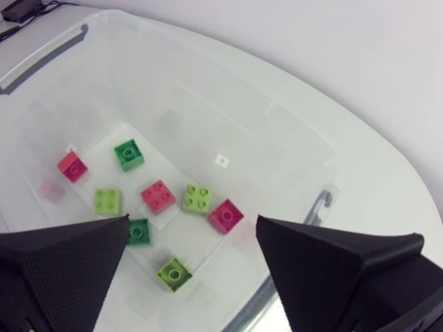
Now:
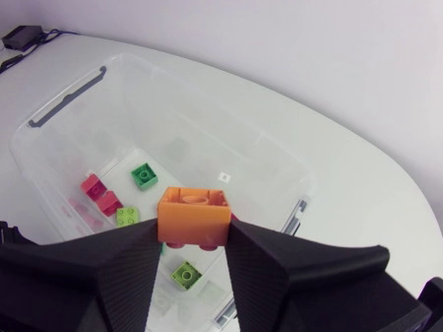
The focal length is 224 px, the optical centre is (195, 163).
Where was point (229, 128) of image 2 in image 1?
[232, 95]
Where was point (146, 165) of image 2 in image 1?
[132, 141]
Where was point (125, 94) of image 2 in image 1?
[110, 57]
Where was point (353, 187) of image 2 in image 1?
[366, 181]
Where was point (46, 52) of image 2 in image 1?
[42, 23]
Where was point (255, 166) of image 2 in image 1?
[263, 147]
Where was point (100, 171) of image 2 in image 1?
[81, 148]
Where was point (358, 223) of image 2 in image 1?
[370, 221]
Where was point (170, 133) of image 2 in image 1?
[160, 103]
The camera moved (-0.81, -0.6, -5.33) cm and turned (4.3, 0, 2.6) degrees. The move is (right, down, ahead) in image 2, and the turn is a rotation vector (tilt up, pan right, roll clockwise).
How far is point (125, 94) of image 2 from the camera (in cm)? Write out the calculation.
Same point in image 1: (110, 57)
Lens distortion: too large to triangulate
Depth ≈ 29.6 cm
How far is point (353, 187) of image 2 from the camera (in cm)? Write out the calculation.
Same point in image 1: (366, 181)
Lens distortion: too large to triangulate
Depth ≈ 37.1 cm
